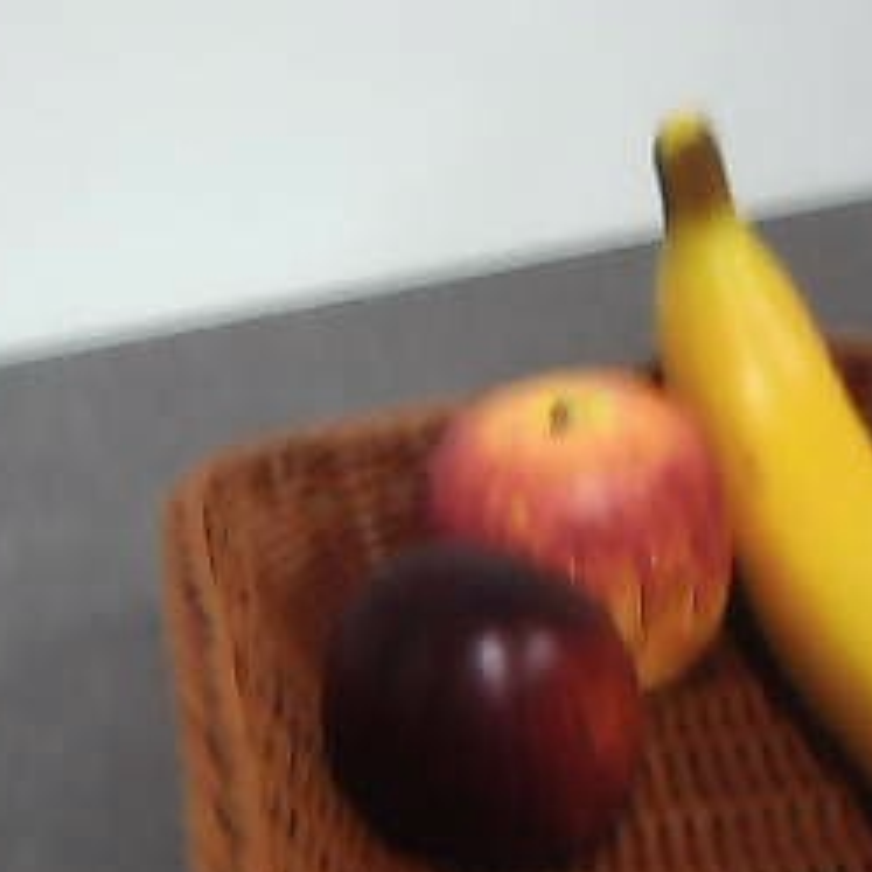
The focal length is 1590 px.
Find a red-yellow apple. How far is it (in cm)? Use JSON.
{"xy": [576, 474], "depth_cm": 33.9}
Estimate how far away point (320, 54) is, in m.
0.664
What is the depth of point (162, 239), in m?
0.696
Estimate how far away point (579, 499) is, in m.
0.337
